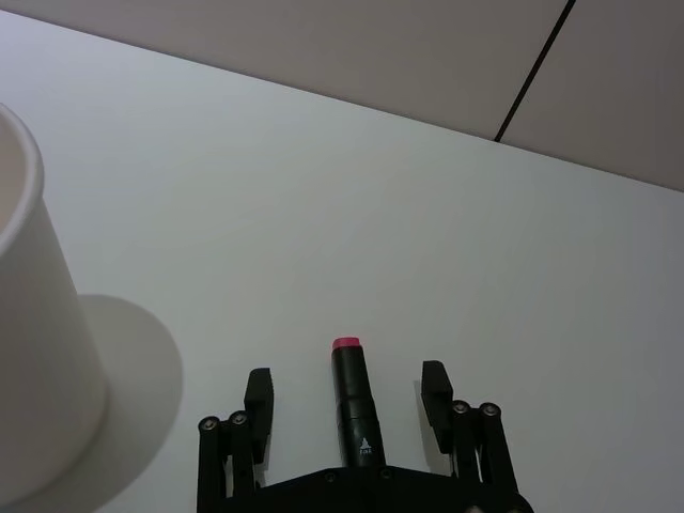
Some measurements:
Let me know the depth of the spot at (x=48, y=77). (Unit: inches)

11.3 in

How far is the spot at (x=579, y=22) from where the picture was taken? (Unit: inches)

10.5 in

distance from camera to the spot at (x=325, y=32)? (Unit: inches)

12.2 in

How far is the spot at (x=576, y=370) away from the spot at (x=516, y=113)? (Unit: inches)

7.8 in

please estimate depth for the spot at (x=576, y=370)
(Unit: inches)

8.9 in

Which one is closer to the lens, the spot at (x=68, y=219) or the spot at (x=516, y=113), in this image?

The spot at (x=68, y=219)

Guess how far the spot at (x=667, y=448) is from the lens. (Unit: inches)

8.1 in

